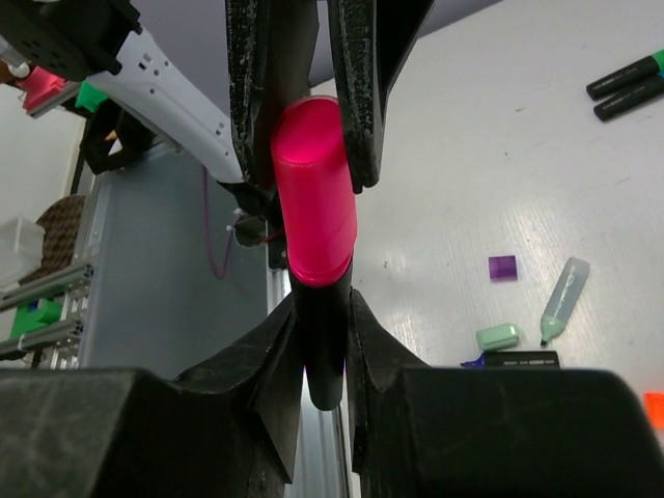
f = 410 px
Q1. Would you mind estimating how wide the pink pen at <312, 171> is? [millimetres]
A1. Probably around 16 millimetres.

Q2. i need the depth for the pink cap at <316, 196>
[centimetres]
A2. I'd estimate 8.2 centimetres.

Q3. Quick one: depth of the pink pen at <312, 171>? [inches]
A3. Somewhere near 3.0 inches.

